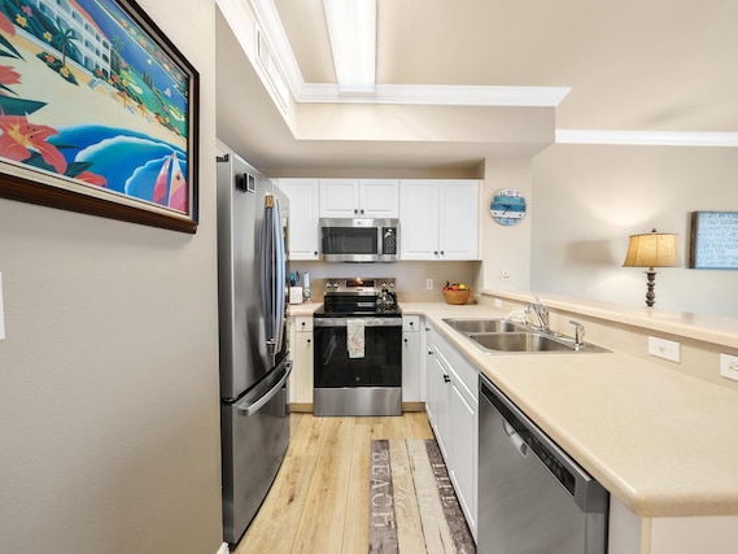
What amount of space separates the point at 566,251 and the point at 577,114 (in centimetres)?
138

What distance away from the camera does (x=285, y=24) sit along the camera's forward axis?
75.1 inches

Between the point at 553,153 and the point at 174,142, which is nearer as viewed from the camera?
the point at 174,142

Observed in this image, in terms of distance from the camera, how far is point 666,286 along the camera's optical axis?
3492mm

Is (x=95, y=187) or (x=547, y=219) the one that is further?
(x=547, y=219)

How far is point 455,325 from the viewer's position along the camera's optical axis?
223cm

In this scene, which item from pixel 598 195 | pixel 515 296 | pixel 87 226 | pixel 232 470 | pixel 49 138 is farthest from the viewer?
pixel 598 195

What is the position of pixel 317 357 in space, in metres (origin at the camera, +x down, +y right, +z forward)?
(0.70, -0.44, 2.81)

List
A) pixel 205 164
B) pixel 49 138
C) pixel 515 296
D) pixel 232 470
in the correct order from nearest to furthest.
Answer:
pixel 49 138, pixel 205 164, pixel 232 470, pixel 515 296

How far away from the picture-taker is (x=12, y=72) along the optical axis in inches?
23.8

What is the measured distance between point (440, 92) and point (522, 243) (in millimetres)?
1544

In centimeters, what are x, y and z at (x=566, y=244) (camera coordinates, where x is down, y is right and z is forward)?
(-37, 223, 349)

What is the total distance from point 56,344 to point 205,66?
1.11 metres

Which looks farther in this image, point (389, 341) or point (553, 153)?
point (553, 153)

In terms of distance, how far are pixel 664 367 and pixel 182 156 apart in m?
1.92

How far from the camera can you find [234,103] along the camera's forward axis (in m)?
2.11

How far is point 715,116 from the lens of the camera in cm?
293

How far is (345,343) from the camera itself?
9.12ft

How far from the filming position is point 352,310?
3.11 metres

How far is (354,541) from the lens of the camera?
5.12 ft

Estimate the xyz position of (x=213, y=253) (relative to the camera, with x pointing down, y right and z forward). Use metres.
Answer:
(-0.10, -0.62, 1.34)

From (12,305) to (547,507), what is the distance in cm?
128

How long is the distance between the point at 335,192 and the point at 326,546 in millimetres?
2661
